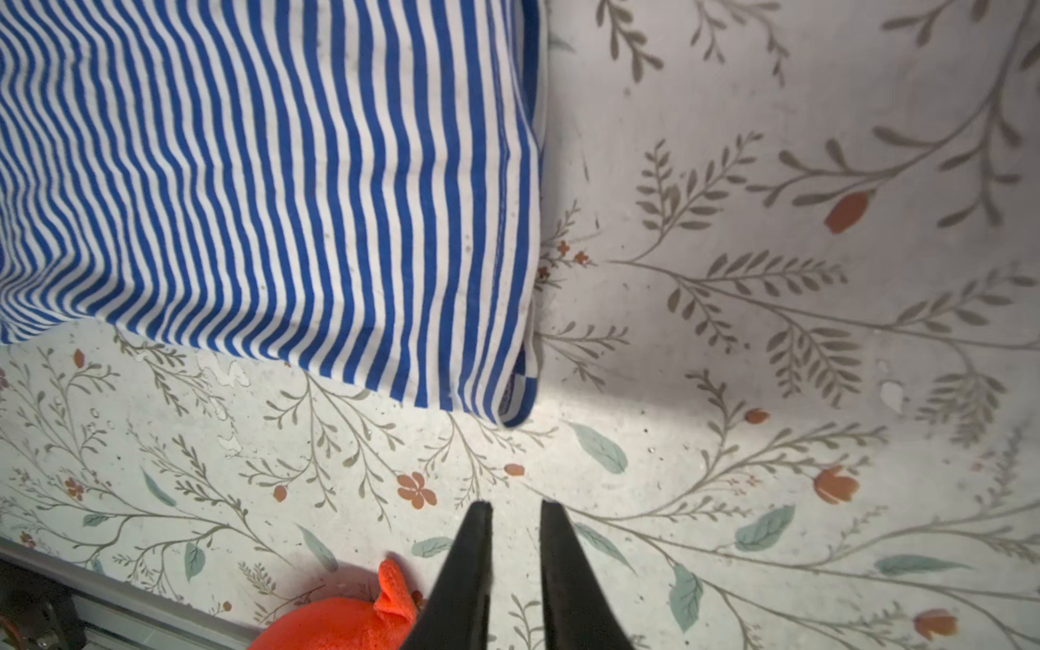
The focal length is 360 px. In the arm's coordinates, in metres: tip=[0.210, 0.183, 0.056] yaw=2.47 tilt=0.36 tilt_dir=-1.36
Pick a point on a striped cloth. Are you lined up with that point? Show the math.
Striped cloth: at (268, 170)
Where the gripper would land: (546, 431)
Error right in the picture ≈ -0.105 m
Error up in the picture ≈ 0.089 m
Picture right, in the arm's axes = (cos(yaw), sin(yaw)) = (cos(2.47), sin(2.47)) = (-0.783, 0.622)
Picture up, in the arm's axes = (-sin(yaw), cos(yaw)) = (-0.622, -0.783)
Move = error right · picture right + error up · picture up = -0.105 · (-0.783, 0.622) + 0.089 · (-0.622, -0.783) = (0.027, -0.135) m
Goal = tip + move = (0.210, 0.183) + (0.027, -0.135) = (0.237, 0.048) m
Distance to move = √(0.027² + (-0.135)²) = 0.138 m
Lined up (within 0.02 m)? 0.138 ≥ 0.02, so no
